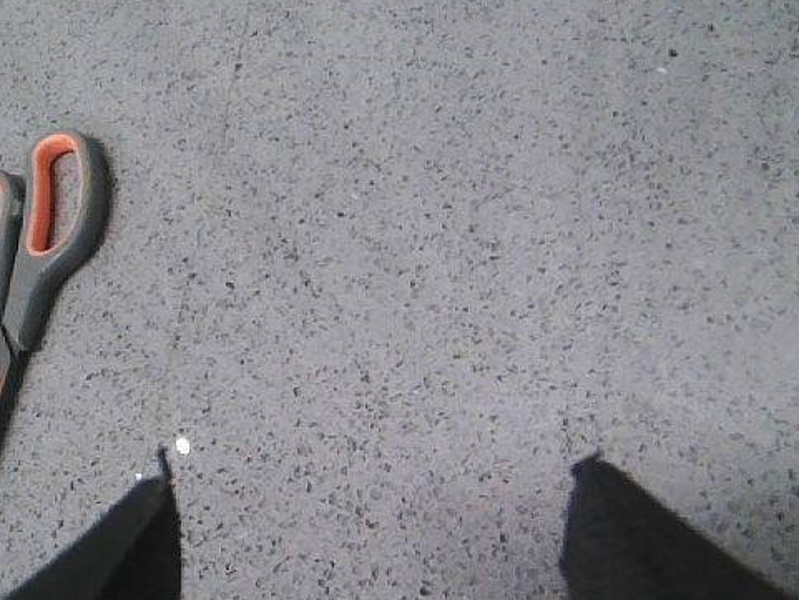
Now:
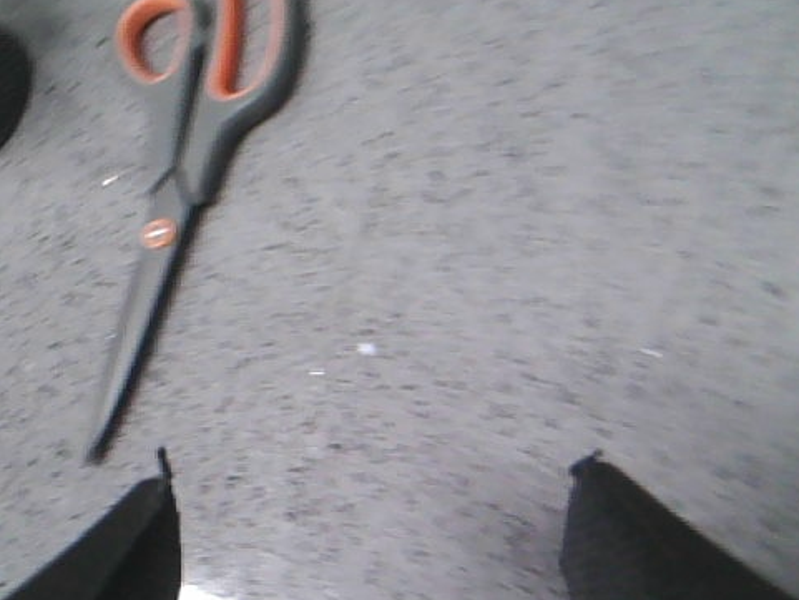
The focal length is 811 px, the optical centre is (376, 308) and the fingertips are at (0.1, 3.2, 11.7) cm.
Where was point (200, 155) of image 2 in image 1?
[21, 306]
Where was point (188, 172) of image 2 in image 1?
[11, 322]
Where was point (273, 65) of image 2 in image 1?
[82, 218]
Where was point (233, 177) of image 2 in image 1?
[54, 322]
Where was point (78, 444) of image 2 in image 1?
out of view
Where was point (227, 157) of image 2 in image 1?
[48, 306]
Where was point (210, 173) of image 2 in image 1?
[32, 321]
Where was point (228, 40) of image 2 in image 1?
[41, 205]
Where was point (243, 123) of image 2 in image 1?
[59, 273]
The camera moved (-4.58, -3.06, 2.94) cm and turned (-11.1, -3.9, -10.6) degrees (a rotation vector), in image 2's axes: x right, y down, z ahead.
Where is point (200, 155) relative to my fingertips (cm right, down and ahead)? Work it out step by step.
Same point in image 1: (21, 306)
Lens distortion: small
Corrected for the turn = (21, 306) rotated by (11.1, 3.9, 10.6) degrees = (97, 89)
Disparity in x = 97 − 200 = -103 px
Pixels from centre = 97 − 376 = -279 px
Depth = (focal length × move right − pixels from centre × move ahead) ÷ disparity = (811 × (-4.58) − (-279) × 2.94) ÷ (-103) = (-3714.38 − (-820.26)) ÷ (-103) = -2894.12 ÷ (-103) = 28.1 cm
Right of the camera = (x − centre x) × depth ÷ focal length = (200 − 376) × 28.1 ÷ 811 = -6.1 cm
Down from the camera = (y − centre y) × depth ÷ focal length = (155 − 308) × 28.1 ÷ 811 = -5.3 cm
Offset = (right, down, depth) − fingertips = (-6.1, -5.3, 28.1) − (0.1, 3.2, 11.7) = (-6.2, -8.5, 16.4) cm
Would closing now pinch that exact spot? no
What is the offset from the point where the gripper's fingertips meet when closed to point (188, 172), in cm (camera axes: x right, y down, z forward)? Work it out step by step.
Same point in image 1: (11, 322)
Lens distortion: small
Corrected for the turn = (11, 322) rotated by (11.1, 3.9, 10.6) degrees = (86, 103)
Disparity in x = 86 − 188 = -102 px
Pixels from centre = 86 − 376 = -290 px
Depth = (focal length × move right − pixels from centre × move ahead) ÷ disparity = (811 × (-4.58) − (-290) × 2.94) ÷ (-102) = (-3714.38 − (-852.6)) ÷ (-102) = -2861.78 ÷ (-102) = 28.1 cm
Right of the camera = (x − centre x) × depth ÷ focal length = (188 − 376) × 28.1 ÷ 811 = -6.5 cm
Down from the camera = (y − centre y) × depth ÷ focal length = (172 − 308) × 28.1 ÷ 811 = -4.7 cm
Offset = (right, down, depth) − fingertips = (-6.5, -4.7, 28.1) − (0.1, 3.2, 11.7) = (-6.6, -7.9, 16.4) cm
Would closing now pinch that exact spot? no
